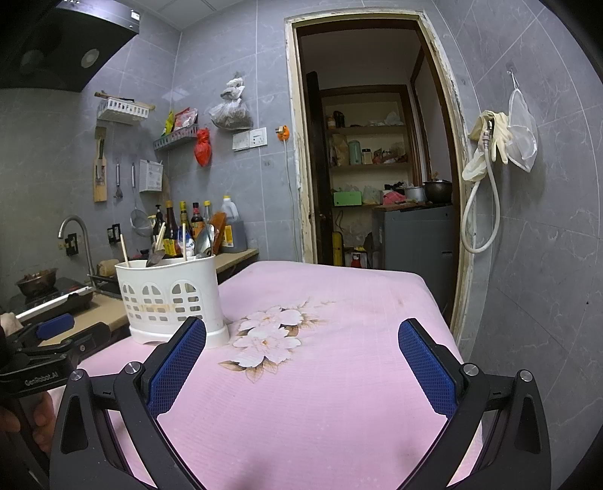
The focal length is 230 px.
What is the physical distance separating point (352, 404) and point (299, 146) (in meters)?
0.955

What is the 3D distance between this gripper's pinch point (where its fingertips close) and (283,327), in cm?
23.5

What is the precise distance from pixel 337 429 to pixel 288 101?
1103mm

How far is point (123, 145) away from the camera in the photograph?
31.10 inches

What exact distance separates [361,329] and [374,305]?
0.086m

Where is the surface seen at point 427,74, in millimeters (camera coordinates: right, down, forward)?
(954, -1312, 1140)

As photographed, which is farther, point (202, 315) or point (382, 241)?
point (382, 241)

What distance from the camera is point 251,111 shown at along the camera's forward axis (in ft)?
3.046

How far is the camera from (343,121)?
2.003 meters

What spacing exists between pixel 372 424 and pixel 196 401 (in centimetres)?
17.5

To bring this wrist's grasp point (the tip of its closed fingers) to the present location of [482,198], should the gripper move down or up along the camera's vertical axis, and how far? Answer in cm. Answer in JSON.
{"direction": "up", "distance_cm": 26.1}

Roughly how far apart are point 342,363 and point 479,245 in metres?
0.910

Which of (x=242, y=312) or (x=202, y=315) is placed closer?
(x=202, y=315)

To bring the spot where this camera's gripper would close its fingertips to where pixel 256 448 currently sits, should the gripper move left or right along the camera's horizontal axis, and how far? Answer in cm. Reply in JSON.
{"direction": "left", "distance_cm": 3.6}

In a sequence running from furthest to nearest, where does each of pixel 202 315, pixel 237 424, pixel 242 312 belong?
pixel 242 312
pixel 202 315
pixel 237 424

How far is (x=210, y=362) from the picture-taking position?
25.8 cm

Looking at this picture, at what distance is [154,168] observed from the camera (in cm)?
94.3

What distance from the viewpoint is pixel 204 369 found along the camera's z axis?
0.244 metres

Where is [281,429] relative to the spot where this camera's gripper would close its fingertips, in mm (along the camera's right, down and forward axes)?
(-16, 121, 31)

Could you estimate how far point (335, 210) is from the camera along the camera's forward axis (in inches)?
87.16

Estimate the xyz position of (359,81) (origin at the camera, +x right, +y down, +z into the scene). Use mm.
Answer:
(596, -1679, 1783)

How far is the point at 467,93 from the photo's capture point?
0.637 metres

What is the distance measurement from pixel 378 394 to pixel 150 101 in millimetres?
1504

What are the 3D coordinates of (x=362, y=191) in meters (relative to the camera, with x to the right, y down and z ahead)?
(0.615, -0.586, 2.148)

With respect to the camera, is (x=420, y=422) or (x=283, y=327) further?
(x=283, y=327)

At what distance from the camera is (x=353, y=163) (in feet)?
6.769

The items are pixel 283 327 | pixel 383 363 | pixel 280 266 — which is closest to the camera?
pixel 383 363
